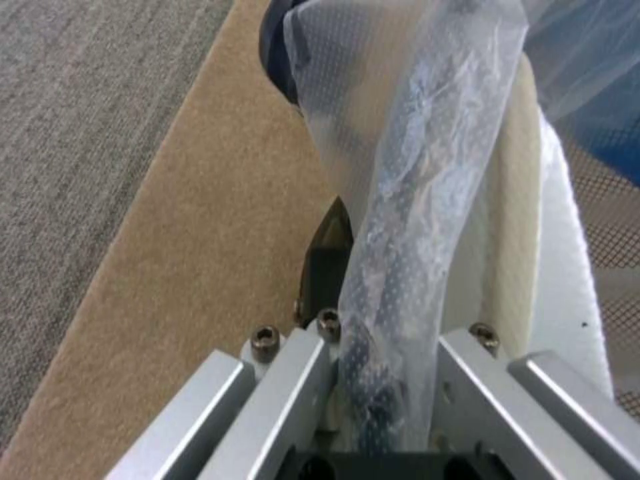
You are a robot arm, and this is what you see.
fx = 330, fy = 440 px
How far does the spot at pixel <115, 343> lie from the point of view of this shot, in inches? About 14 inches.
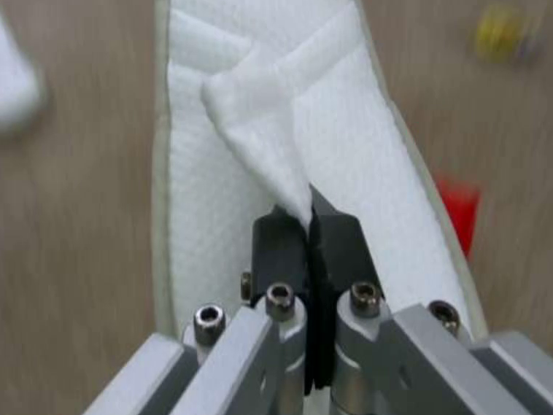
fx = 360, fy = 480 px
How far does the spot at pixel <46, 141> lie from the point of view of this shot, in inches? About 15 inches.
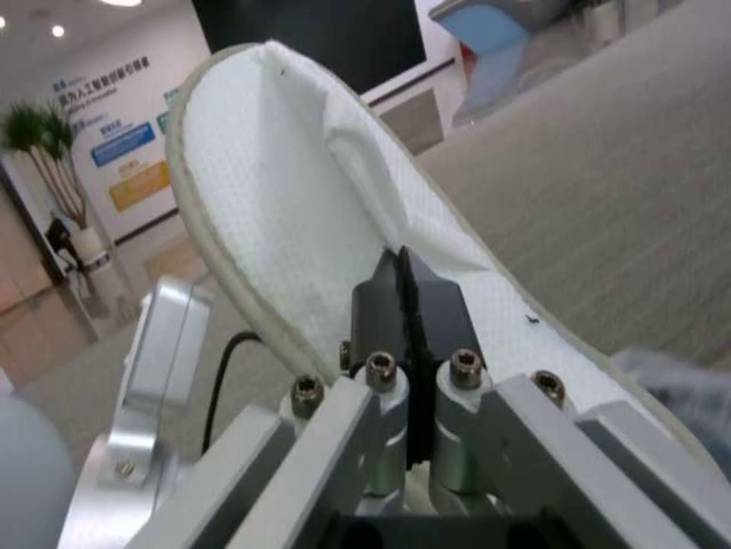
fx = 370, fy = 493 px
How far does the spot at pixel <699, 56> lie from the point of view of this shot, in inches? About 71 inches.
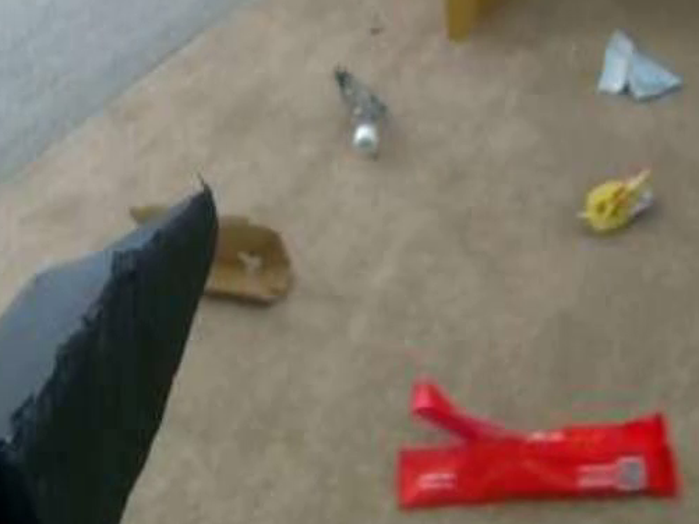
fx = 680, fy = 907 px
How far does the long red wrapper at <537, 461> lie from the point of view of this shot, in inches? About 22 inches.
